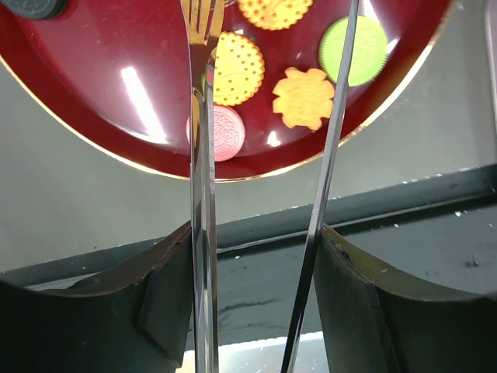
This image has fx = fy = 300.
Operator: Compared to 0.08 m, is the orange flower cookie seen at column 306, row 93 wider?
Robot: nope
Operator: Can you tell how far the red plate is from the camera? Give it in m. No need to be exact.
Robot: 0.22 m from the camera.
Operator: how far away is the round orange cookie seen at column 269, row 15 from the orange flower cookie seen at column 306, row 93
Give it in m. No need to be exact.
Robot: Roughly 0.05 m.
